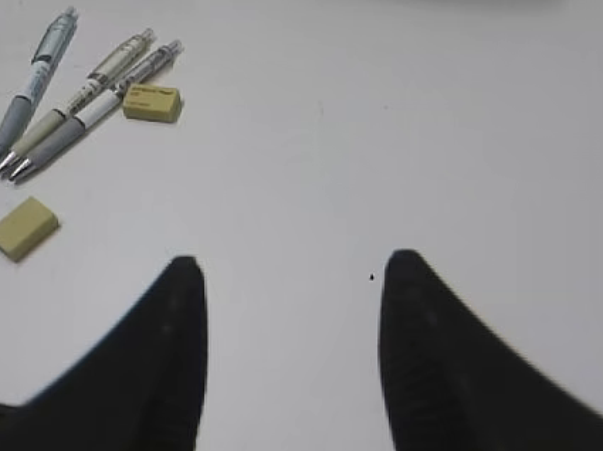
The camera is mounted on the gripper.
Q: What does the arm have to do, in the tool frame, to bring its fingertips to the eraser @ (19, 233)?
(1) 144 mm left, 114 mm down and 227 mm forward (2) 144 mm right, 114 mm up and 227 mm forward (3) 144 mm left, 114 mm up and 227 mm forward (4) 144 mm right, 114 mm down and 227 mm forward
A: (1)
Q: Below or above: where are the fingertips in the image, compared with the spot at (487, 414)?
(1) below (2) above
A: (2)
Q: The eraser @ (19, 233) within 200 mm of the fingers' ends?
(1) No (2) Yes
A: (1)
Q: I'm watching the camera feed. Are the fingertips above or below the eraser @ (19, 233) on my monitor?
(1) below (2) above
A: (1)
